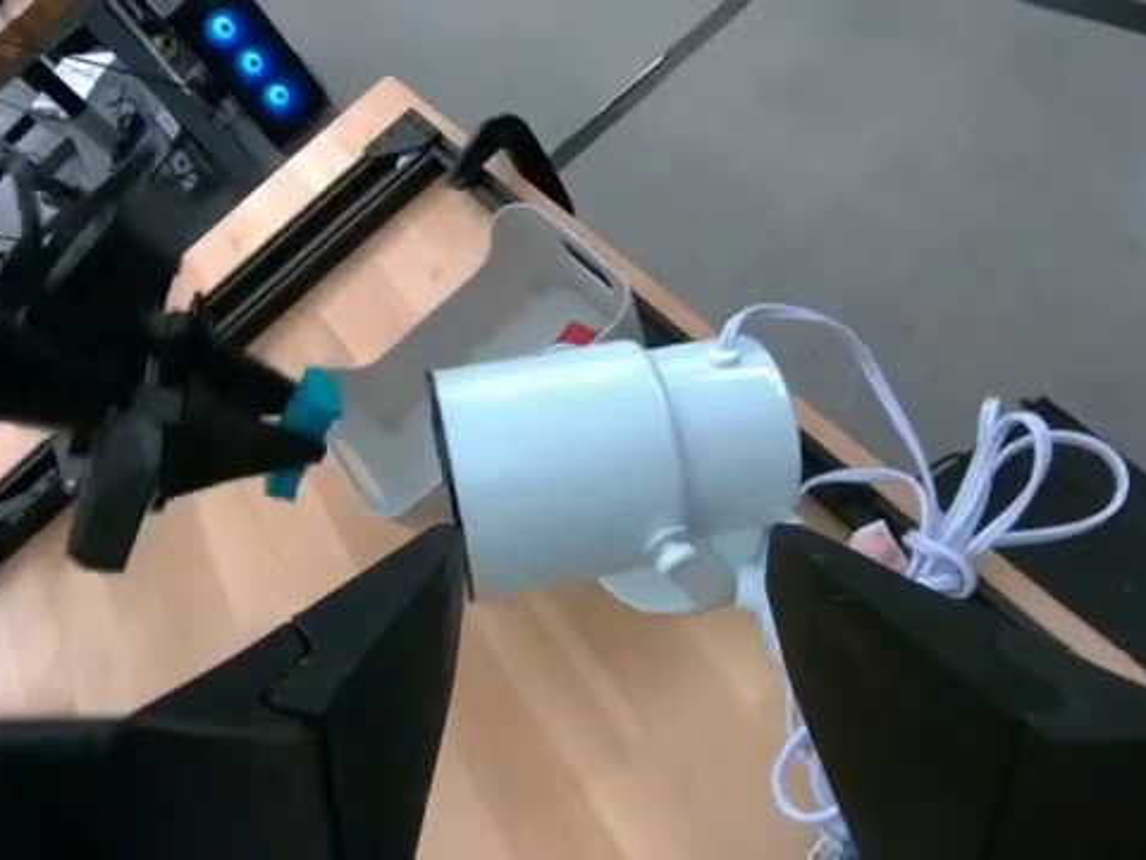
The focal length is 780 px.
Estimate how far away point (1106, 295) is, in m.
1.26
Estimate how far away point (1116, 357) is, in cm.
121.0
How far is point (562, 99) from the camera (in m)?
2.07
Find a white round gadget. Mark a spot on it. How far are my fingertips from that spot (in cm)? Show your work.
Where the fingertips would meet: pixel (628, 558), depth ≈ 10.9 cm
White round gadget: pixel (617, 443), depth ≈ 31.2 cm
Forward = object depth - fingertip depth = 31.2 - 10.9 = 20.3 cm
Right of the fingertips ≈ 1.5 cm
Down from the fingertips ≈ -1.2 cm
Straight-line distance = √(forward² + right² + down²) = √(20.3² + 1.5² + (-1.2)²) = 20.4 cm
